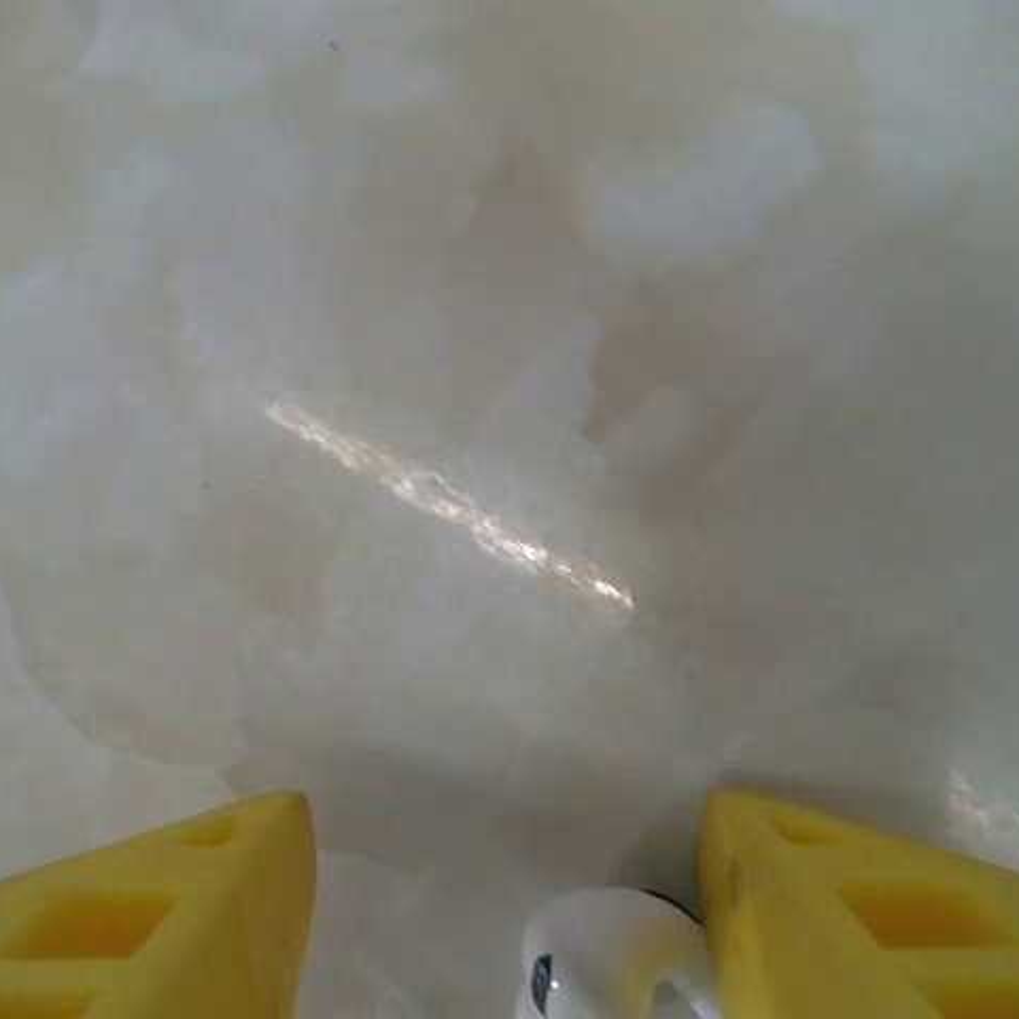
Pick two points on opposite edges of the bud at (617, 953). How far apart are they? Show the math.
True span ≈ 2.1 cm
Endpoints: (523, 953), (707, 953)
Span in pixels = 707 − 523 = 184 px
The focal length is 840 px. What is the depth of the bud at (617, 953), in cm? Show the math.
Distance from the camera = focal length × true span / span in pixels = 840 × 2.1 / 184 = 9.6 cm
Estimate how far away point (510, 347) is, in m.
0.098
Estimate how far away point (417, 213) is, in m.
0.101
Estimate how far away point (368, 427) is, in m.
0.102
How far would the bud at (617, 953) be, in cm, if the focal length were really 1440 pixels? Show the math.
Distance from the camera = focal length × true span / span in pixels = 1440 × 2.1 / 184 = 16.4 cm
